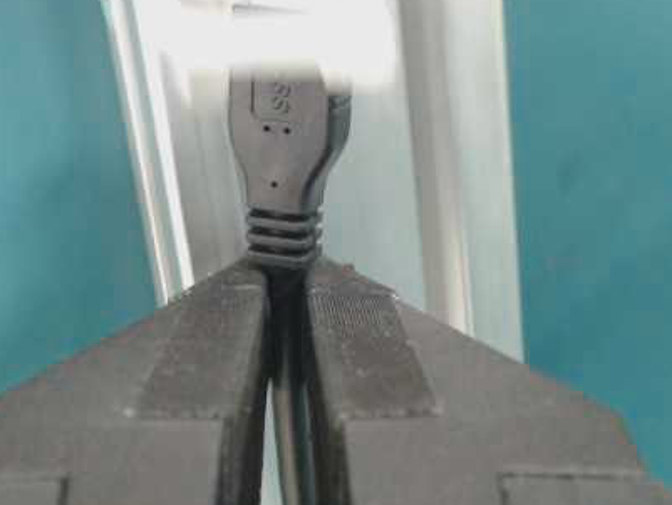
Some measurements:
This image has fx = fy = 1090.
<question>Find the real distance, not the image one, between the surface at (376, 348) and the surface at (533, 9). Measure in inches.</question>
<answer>4.5</answer>
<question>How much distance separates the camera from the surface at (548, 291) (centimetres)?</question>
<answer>22.3</answer>
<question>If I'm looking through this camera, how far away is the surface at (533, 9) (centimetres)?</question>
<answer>20.1</answer>
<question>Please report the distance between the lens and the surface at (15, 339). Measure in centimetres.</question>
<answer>18.6</answer>
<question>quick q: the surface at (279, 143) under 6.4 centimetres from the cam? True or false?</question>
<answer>false</answer>
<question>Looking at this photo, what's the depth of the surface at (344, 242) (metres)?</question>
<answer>0.195</answer>
